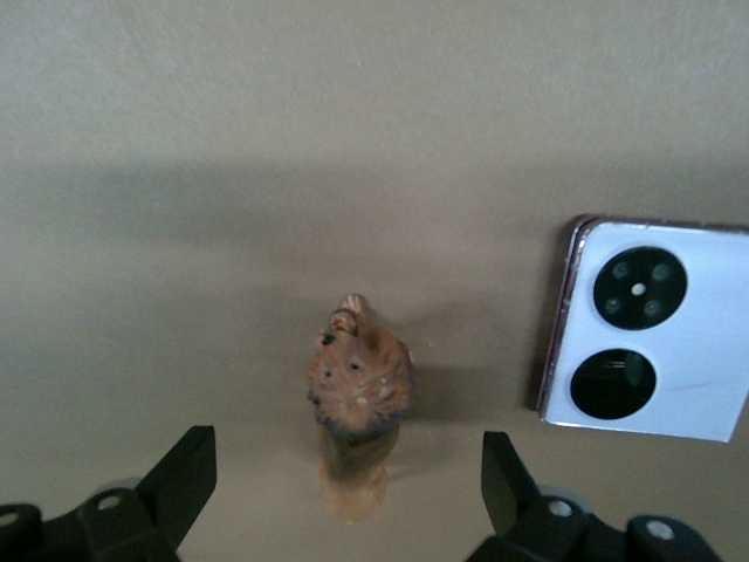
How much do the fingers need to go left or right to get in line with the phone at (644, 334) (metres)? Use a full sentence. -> In the left-right direction, the phone at (644, 334) is displaced from the claw by 0.107m to the right.
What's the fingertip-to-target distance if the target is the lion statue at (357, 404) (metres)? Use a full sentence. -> The separation between the fingertips and the lion statue at (357, 404) measures 0.038m.
